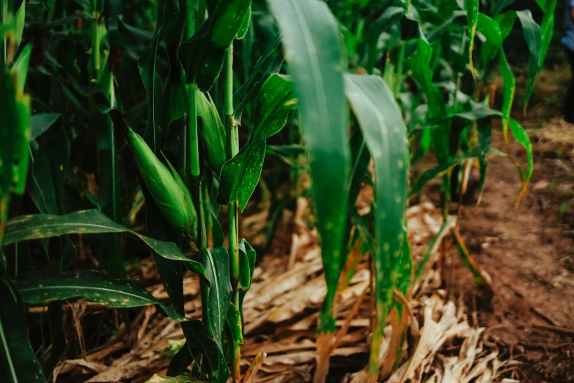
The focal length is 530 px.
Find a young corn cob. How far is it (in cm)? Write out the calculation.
Location: (161, 181)
Edges: (113, 109), (196, 235)
Size in the image = √((196 − 113)² + (235 − 109)²) = 151 px
Physical size ≈ 25.9 cm
Depth = focal length × physical size / size in the image = 530 × 25.9 / 151 = 90.9 cm
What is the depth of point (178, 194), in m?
0.92
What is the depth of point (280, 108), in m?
0.86
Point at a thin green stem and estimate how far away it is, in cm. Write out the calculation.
Location: (232, 206)
Edges: (229, 48), (235, 382)
Size in the image = √((235 − 229)² + (382 − 48)²) = 334 px
Physical size ≈ 60.8 cm
Depth = focal length × physical size / size in the image = 530 × 60.8 / 334 = 96.5 cm
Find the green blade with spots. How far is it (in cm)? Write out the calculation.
Location: (86, 227)
Edges: (9, 220), (201, 265)
Size in the image = √((201 − 9)² + (265 − 220)²) = 197 px
Physical size ≈ 32.5 cm
Depth = focal length × physical size / size in the image = 530 × 32.5 / 197 = 87.4 cm
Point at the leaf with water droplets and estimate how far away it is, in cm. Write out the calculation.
Location: (86, 289)
Edges: (14, 280), (184, 317)
Size in the image = √((184 − 14)² + (317 − 280)²) = 174 px
Physical size ≈ 30.0 cm
Depth = focal length × physical size / size in the image = 530 × 30.0 / 174 = 91.4 cm
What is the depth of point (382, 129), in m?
0.65
